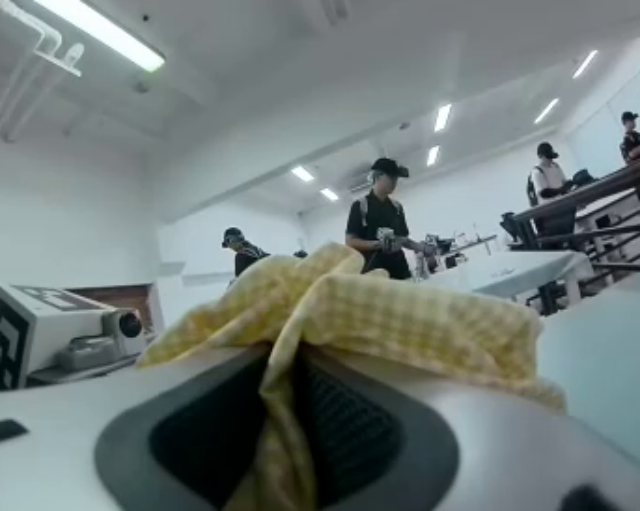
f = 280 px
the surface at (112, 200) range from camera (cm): 262.9
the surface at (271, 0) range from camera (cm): 193.3
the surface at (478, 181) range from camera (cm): 480.6
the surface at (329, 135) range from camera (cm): 252.1
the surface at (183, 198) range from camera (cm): 301.8
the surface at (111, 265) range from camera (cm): 252.9
